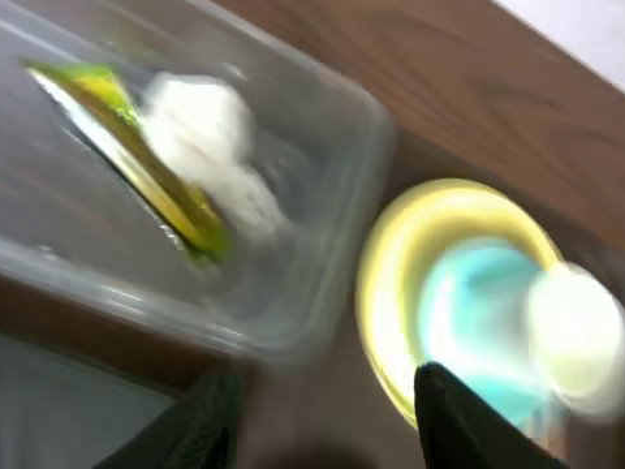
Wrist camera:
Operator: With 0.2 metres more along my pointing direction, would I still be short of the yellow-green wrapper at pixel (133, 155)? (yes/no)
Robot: no
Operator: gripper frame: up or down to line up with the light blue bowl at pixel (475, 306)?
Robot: down
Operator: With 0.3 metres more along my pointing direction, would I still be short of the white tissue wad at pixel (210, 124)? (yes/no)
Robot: no
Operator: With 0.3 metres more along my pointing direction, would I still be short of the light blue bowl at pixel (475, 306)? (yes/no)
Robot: no
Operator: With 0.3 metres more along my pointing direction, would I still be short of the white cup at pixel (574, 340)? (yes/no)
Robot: no
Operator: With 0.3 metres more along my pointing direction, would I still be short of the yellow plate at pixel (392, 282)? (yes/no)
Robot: no
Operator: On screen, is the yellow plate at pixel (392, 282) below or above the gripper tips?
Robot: above
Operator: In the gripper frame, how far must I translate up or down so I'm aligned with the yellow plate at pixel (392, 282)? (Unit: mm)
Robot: 89 millimetres down
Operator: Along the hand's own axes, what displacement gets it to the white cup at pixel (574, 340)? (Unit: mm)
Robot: 147 millimetres to the right / 90 millimetres down / 123 millimetres forward
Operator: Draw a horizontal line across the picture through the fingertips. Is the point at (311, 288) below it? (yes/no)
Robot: no
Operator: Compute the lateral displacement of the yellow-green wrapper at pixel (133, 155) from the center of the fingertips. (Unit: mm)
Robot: 100 millimetres to the left
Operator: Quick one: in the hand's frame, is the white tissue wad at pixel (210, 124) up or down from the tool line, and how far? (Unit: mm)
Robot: 25 millimetres up
